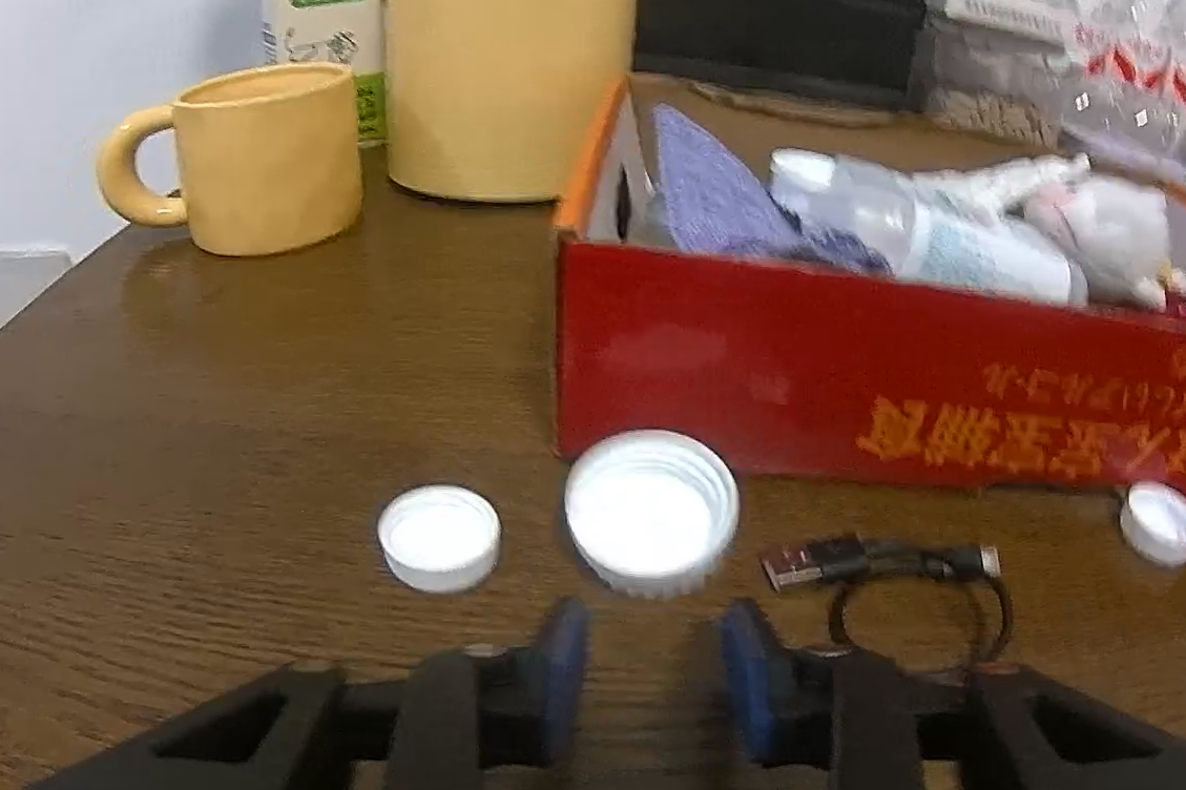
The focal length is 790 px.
Input: Compared with the left side of the image, does the right side show less or more of the yellow mug?
Output: Less.
Input: If I'm looking into the lens and want the white bottle cap located at <651, 500> moved next to the yellow mug, do I move it to my left or right?
Output: Right.
Input: For which would a laser rangefinder at the camera measure a longer light flight time: the white bottle cap located at <651, 500> or the yellow mug?
Output: The yellow mug.
